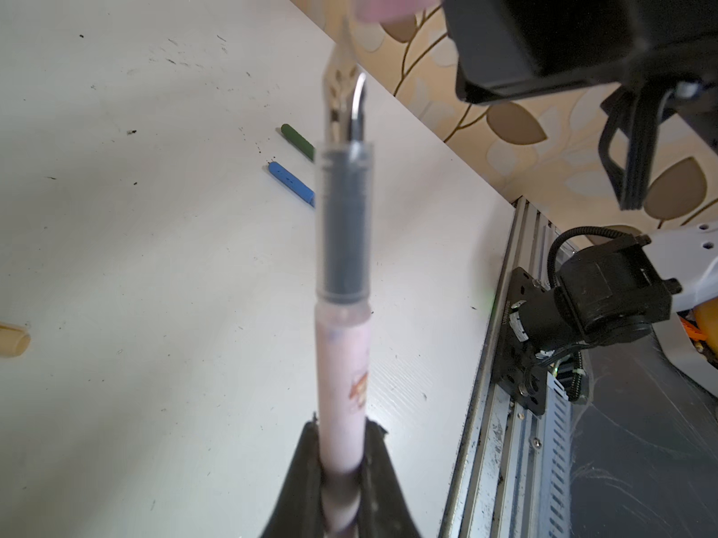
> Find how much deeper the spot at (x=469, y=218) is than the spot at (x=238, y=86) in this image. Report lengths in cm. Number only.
11.6
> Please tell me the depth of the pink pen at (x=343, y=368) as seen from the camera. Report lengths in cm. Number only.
6.3
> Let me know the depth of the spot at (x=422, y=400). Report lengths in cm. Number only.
29.4
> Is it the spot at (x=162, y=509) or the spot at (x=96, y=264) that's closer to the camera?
spot at (x=162, y=509)
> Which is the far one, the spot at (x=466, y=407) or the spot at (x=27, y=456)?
spot at (x=466, y=407)
